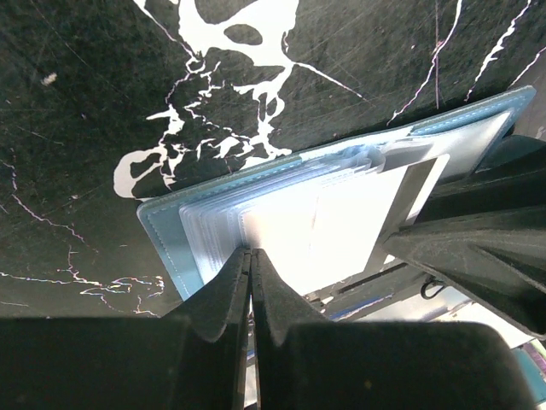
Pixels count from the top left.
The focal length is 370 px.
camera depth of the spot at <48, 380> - 29 mm
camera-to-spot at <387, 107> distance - 129 mm
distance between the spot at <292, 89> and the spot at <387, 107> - 42 mm
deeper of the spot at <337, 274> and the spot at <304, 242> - The spot at <337, 274>
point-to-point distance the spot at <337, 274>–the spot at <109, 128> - 139 mm
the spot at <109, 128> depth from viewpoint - 89 mm
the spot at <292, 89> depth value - 104 mm
